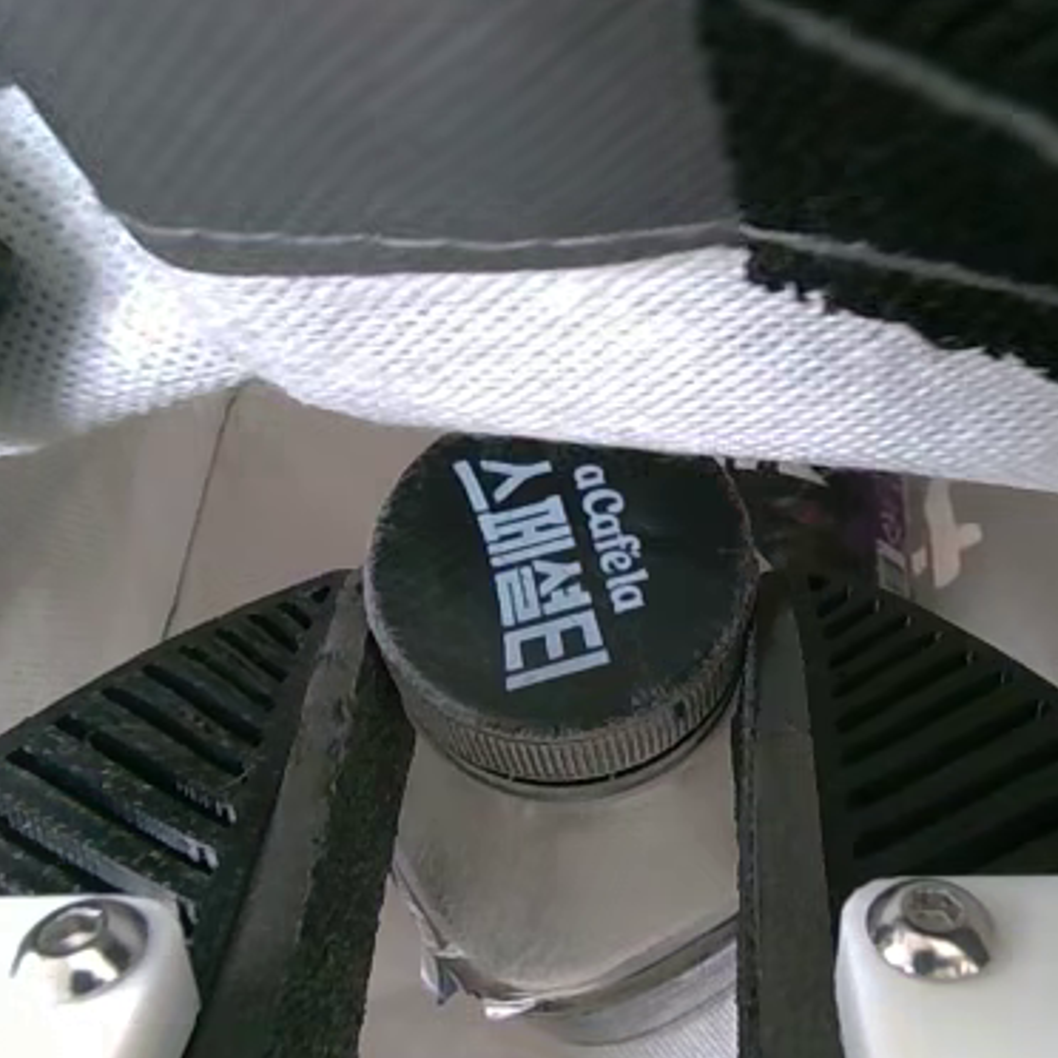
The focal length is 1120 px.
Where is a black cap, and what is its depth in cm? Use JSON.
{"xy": [556, 592], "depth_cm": 10.5}
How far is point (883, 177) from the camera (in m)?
0.060
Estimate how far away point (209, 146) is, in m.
0.066
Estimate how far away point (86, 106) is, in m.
0.067
